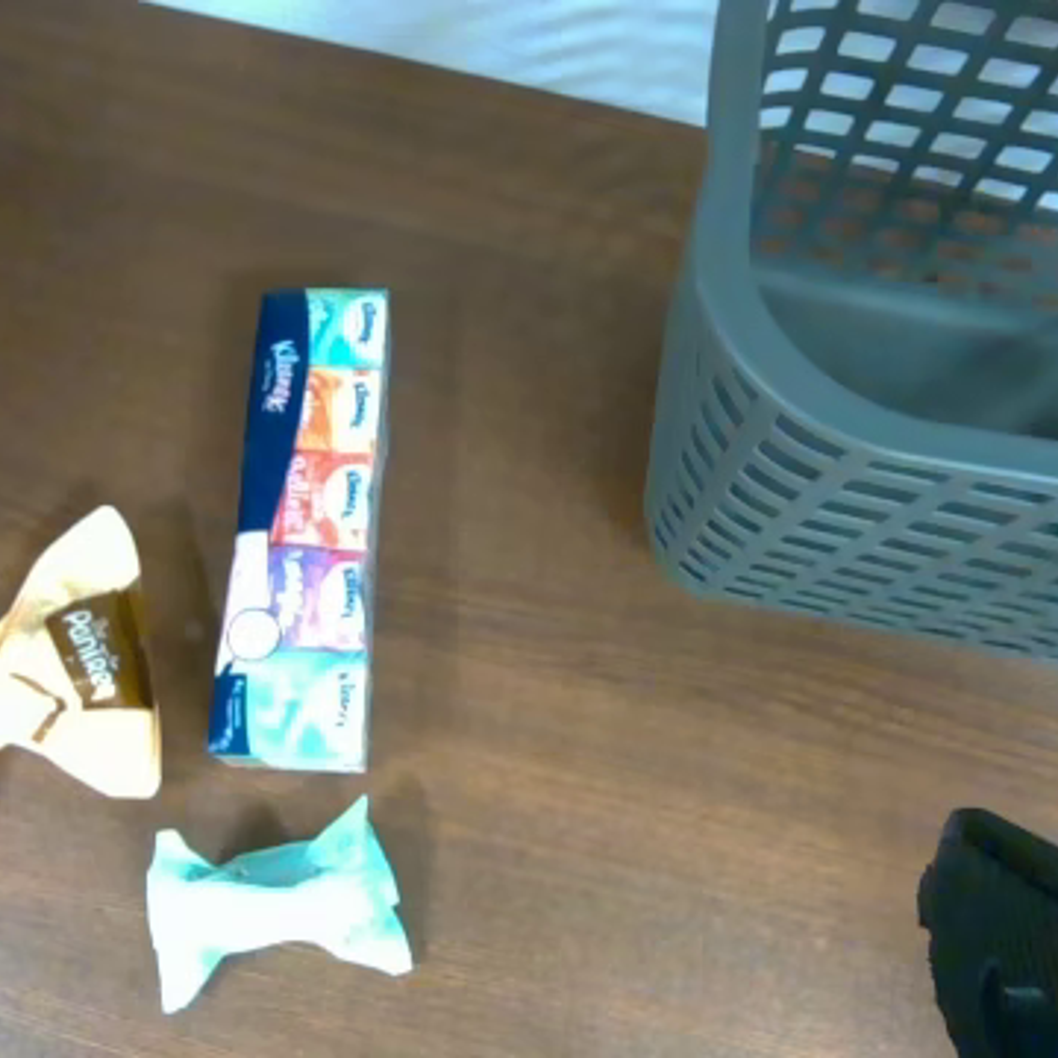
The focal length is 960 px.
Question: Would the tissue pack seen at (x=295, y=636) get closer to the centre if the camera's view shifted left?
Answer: yes

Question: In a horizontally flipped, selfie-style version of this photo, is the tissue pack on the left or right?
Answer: right

